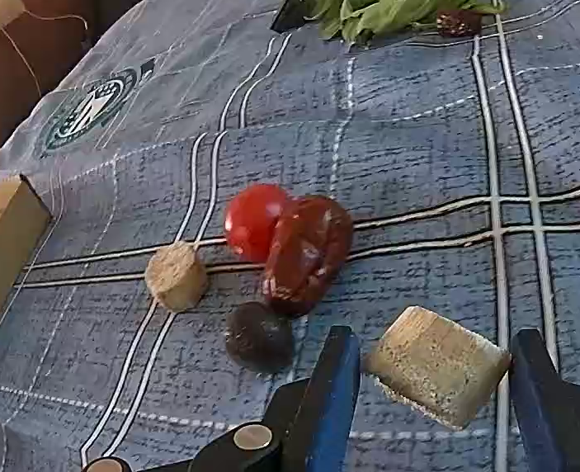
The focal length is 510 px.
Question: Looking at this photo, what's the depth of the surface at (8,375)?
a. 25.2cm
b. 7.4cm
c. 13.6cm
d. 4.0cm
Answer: a.

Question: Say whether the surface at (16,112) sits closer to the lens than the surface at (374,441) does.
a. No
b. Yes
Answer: a.

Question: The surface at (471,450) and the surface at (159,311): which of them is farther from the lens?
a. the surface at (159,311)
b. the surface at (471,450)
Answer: a.

